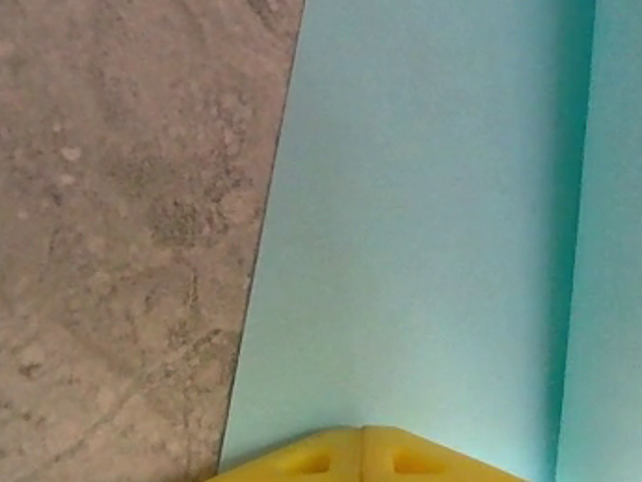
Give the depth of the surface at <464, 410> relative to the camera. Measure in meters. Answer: 0.106 meters or so.
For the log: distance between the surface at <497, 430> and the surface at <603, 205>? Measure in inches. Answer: About 1.5 inches, straight-line.
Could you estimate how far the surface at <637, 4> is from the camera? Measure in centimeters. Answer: 8.4 centimeters from the camera.
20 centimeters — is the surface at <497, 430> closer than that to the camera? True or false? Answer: true
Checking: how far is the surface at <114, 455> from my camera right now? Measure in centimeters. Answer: Its depth is about 7.8 centimeters.
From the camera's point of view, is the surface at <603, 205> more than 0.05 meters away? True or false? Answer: true
